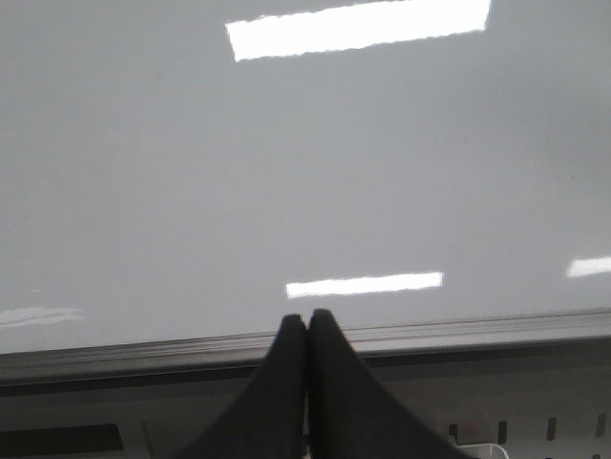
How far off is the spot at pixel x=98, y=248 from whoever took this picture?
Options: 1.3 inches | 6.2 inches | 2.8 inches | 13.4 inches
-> 13.4 inches
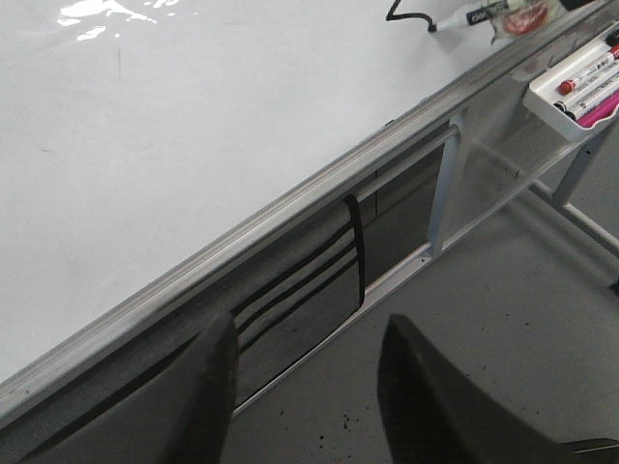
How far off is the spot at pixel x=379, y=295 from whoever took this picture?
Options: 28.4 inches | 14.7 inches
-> 28.4 inches
